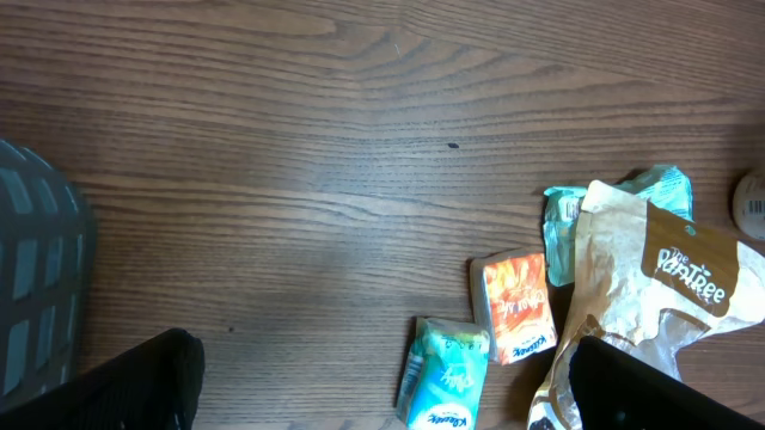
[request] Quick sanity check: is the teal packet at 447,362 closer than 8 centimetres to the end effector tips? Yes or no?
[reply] No.
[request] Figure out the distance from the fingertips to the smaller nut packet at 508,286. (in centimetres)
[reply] 20.4 centimetres.
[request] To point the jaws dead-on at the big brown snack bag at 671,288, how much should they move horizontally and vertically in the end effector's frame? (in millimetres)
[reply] Right by 192 millimetres, then down by 84 millimetres.
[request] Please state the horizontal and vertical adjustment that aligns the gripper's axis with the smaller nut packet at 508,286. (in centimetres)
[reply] Right by 8.9 centimetres, then down by 9.5 centimetres.
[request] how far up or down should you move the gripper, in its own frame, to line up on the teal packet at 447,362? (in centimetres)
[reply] Down by 12.9 centimetres.
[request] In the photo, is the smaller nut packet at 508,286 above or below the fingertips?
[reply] Above.
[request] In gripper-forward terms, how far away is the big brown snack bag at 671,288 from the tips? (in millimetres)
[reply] 139 millimetres.
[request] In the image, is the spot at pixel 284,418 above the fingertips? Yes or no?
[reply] No.
